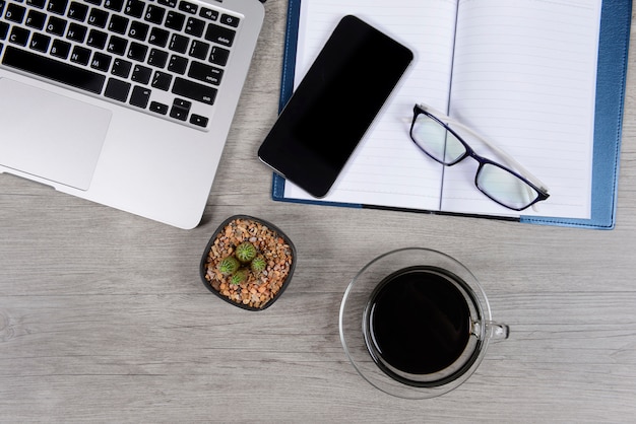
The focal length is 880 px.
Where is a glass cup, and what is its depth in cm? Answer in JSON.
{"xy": [417, 323], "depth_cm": 76.1}
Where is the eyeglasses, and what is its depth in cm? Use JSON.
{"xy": [488, 169], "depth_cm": 78.3}
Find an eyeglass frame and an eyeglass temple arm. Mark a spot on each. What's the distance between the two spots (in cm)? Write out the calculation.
Eyeglass frame: at (478, 157), depth ≈ 77.4 cm
Eyeglass temple arm: at (488, 144), depth ≈ 77.6 cm
Gap across the image ≈ 1.5 cm
Depth gap = 77.6 - 77.4 = 0.2 cm
Distance = √(gap across the image² + depth gap²) = √(1.5² + 0.2²) = 1.5 cm
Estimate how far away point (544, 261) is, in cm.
79.8
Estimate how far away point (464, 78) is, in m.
0.786
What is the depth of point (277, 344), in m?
0.789
